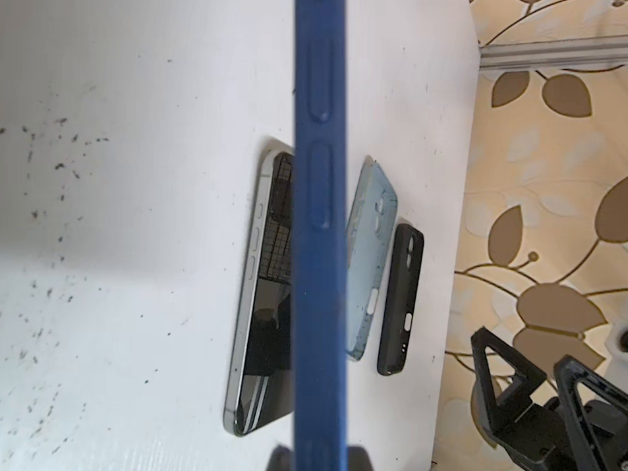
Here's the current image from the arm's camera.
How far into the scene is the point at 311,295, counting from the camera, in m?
Around 0.062m.

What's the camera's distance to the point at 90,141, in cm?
Around 15.3cm.

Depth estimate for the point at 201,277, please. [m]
Around 0.208m.

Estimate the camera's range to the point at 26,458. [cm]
Around 14.5cm.

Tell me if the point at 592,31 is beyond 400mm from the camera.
Yes.

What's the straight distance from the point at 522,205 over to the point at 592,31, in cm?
Around 30.4cm.

